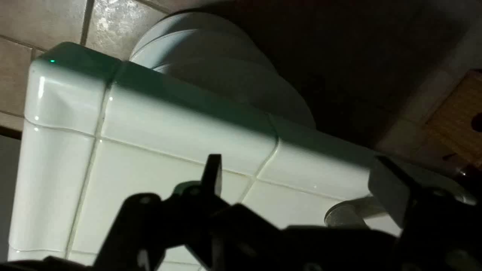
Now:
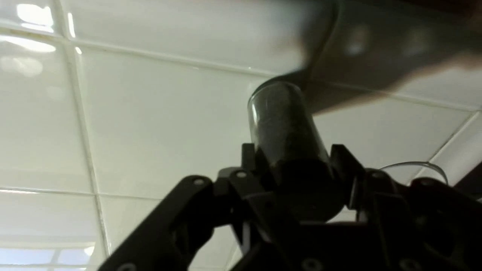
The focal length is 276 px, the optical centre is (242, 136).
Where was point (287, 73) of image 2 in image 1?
[352, 200]
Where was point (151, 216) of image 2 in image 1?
on the gripper
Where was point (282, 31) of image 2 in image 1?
[360, 182]
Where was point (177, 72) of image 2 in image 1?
[300, 196]
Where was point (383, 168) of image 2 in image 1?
hidden
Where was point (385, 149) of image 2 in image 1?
hidden
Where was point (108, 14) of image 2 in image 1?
[285, 169]
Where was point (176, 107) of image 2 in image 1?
[288, 213]
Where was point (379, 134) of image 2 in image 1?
hidden
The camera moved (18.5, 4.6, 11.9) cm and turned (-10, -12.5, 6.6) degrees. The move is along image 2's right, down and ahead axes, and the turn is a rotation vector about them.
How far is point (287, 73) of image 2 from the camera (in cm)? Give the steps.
In image 1: (352, 200)
Lens distortion: small
Without the rotation = (352, 200) rotated by (10, 12.5, -6.6) degrees = (431, 137)
Parallax in x = 431 - 287 = 144 px
Pixels from centre = 431 - 242 = 189 px
Depth = (focal length · move right - pixels from centre · move ahead) / parallax = (276 · 18.5 - 189 · 11.9) / 144 = (5106 - 2249.1) / 144 = 2856.9 / 144 = 19.8 cm
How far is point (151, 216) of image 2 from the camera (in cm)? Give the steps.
In image 1: it moves with the camera, so can't triangulate
Estimated depth ≈ 9.8 cm
